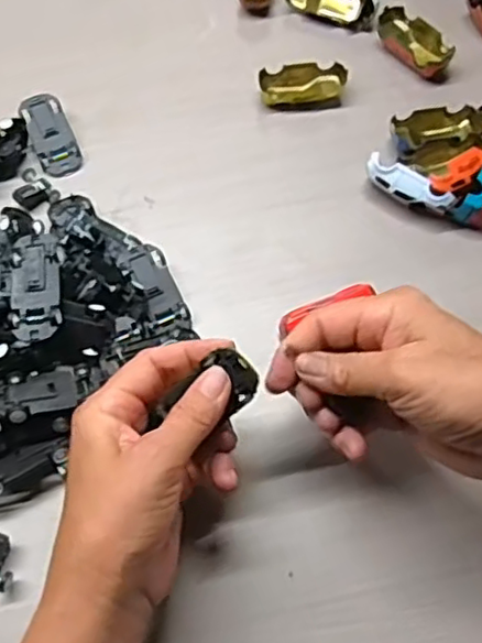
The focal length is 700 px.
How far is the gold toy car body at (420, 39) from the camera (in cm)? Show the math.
Edge pixels: (378, 16), (448, 67)
Real size ≈ 6.7 cm
Apparent size = √((448 − 378)² + (67 − 16)²) = 87 px
Distance from the camera = focal length × real size / apparent size = 700 × 6.7 / 87 = 53.9 cm
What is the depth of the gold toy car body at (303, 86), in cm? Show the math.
Edge pixels: (257, 81), (347, 81)
Real size ≈ 6.7 cm
Apparent size = 347 − 257 = 90 px
Distance from the camera = focal length × real size / apparent size = 700 × 6.7 / 90 = 52.1 cm
